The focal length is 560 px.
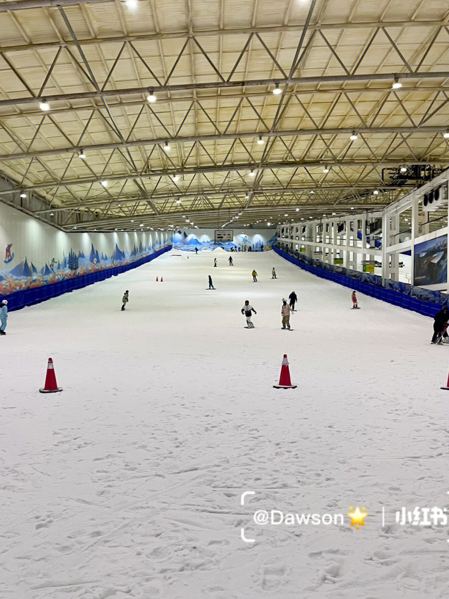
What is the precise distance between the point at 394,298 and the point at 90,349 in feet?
70.5

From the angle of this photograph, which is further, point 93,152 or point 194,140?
point 93,152

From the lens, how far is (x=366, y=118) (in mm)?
27115

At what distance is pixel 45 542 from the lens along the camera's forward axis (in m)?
4.98

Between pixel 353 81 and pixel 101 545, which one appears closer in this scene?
pixel 101 545

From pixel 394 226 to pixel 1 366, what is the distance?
38.1 m

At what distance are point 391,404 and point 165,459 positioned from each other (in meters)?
4.96

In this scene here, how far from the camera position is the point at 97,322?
25986 millimetres

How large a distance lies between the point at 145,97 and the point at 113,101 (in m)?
1.25

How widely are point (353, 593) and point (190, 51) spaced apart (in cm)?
1762

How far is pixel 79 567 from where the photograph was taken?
14.9 ft

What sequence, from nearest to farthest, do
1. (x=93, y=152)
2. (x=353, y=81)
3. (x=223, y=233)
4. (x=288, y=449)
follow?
(x=288, y=449) → (x=353, y=81) → (x=93, y=152) → (x=223, y=233)

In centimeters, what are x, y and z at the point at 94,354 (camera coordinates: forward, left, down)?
(1674, 392, 166)

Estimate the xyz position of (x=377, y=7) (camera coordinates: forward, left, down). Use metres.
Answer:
(16.56, -4.40, -8.35)

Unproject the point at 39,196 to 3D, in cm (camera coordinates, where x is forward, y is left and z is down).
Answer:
(3792, 1249, -694)

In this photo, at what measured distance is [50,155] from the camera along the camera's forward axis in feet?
95.2

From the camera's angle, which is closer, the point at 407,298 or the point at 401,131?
the point at 401,131

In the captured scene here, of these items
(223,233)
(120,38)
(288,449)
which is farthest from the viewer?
(223,233)

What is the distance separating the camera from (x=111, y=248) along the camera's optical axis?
58.7 meters

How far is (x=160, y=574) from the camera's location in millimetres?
4448

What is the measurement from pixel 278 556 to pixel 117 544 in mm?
1443

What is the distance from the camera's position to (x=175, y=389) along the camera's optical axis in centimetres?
1181

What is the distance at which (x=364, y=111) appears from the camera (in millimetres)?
26377
